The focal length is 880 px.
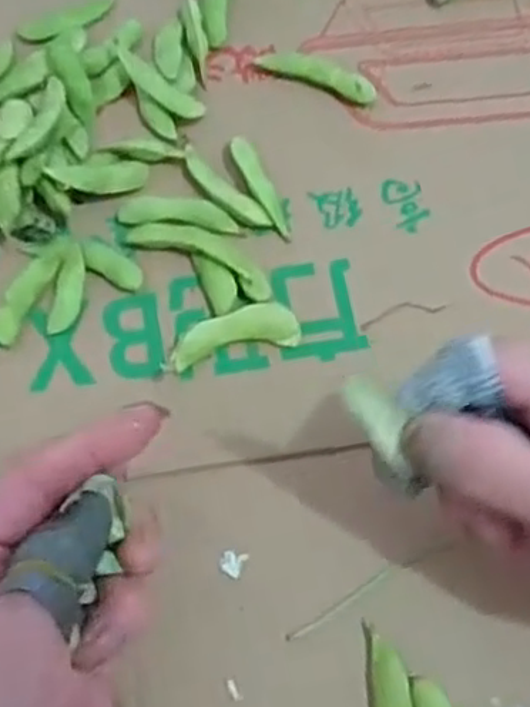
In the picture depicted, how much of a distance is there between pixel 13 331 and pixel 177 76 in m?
0.133

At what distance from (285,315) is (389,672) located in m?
0.135

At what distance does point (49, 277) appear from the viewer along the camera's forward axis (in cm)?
34.5

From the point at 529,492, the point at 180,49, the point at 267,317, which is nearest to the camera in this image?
the point at 529,492

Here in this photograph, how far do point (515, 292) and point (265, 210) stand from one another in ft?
0.355

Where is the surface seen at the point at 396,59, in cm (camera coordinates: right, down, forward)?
(6.3, -14.0, 41.2)

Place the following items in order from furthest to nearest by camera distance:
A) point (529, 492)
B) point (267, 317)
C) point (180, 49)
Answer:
point (180, 49) → point (267, 317) → point (529, 492)

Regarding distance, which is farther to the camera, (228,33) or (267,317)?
(228,33)

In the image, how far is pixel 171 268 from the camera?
359mm

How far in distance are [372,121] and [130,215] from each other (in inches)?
4.71

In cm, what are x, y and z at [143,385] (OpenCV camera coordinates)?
(-4.7, 1.2, 33.9)

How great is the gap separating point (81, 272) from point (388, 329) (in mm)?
124

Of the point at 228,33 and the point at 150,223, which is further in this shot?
the point at 228,33

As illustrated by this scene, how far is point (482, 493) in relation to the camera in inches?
9.69

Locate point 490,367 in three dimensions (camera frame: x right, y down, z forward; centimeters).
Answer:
(6.6, 0.4, 25.7)

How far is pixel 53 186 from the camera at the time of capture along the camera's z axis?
348mm

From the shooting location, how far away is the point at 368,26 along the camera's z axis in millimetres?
417

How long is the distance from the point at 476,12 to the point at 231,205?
16.8cm

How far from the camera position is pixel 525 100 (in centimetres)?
40.9

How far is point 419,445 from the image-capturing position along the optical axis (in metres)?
0.259

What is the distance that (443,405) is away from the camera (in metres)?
0.260

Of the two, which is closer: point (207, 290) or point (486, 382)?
point (486, 382)

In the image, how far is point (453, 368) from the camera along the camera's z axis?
26.2 centimetres
